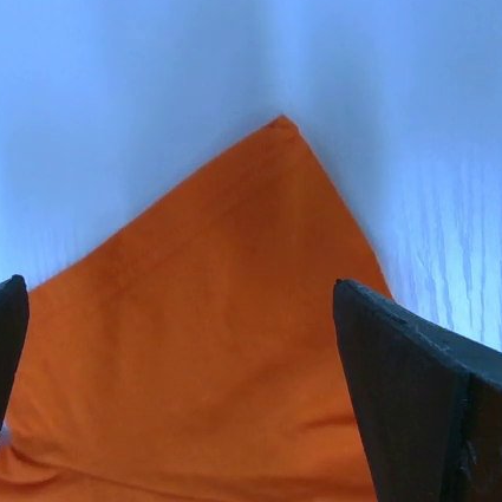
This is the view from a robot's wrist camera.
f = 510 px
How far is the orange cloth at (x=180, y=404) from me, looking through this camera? 21.3 cm
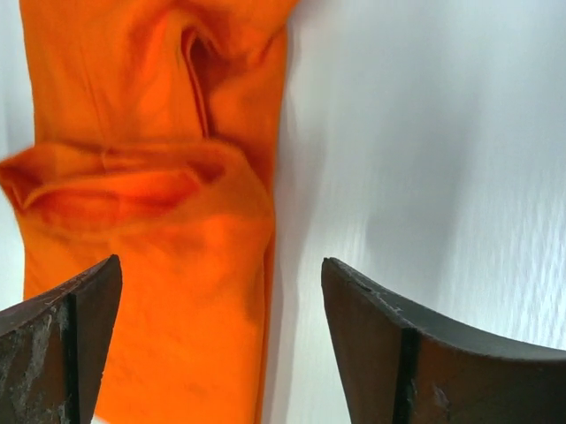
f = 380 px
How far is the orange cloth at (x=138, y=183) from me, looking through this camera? 21.6 cm
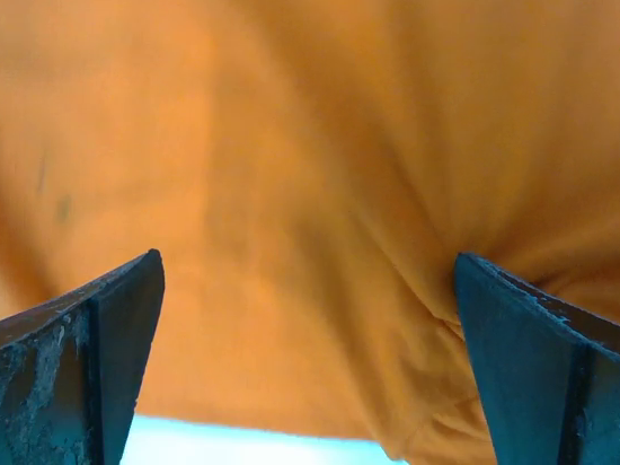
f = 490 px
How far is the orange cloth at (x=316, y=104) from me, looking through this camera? 16.8 cm
